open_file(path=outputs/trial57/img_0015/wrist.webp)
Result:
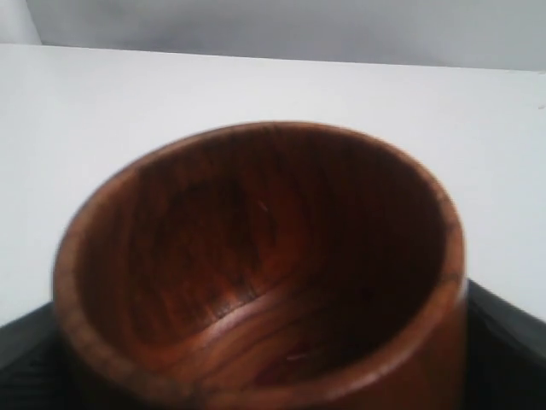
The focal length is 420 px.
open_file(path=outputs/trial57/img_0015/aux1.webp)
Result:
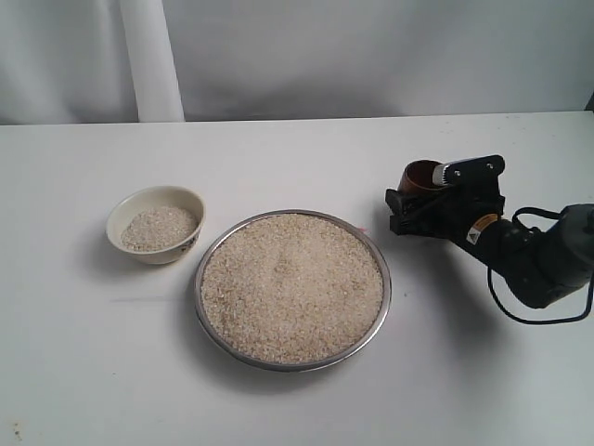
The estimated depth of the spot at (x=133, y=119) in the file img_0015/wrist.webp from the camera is 271 mm.
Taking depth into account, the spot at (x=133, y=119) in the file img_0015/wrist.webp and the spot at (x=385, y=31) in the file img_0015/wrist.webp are 203 mm apart.
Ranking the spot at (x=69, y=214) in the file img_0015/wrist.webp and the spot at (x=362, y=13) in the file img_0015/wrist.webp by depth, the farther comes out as the spot at (x=362, y=13) in the file img_0015/wrist.webp.
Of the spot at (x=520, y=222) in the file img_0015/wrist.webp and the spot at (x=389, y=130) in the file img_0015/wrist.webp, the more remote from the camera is the spot at (x=389, y=130) in the file img_0015/wrist.webp.
